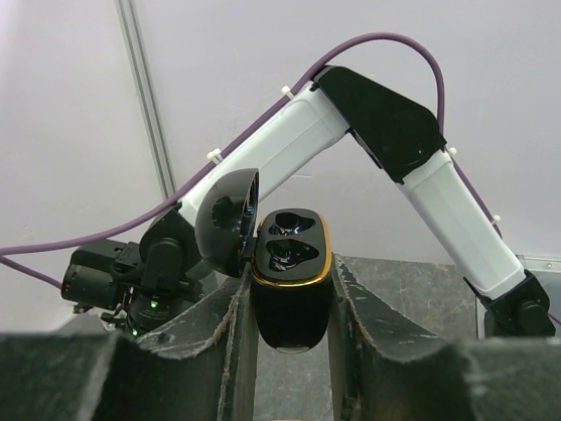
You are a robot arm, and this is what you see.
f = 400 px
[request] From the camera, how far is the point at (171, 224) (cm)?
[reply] 38.3
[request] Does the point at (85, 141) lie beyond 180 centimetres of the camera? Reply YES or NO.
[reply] NO
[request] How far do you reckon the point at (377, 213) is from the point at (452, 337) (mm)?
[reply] 320
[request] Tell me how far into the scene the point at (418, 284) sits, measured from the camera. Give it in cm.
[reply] 71.4
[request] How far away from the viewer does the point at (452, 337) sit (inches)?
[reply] 22.5
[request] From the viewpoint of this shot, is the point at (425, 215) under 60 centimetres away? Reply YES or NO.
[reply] YES
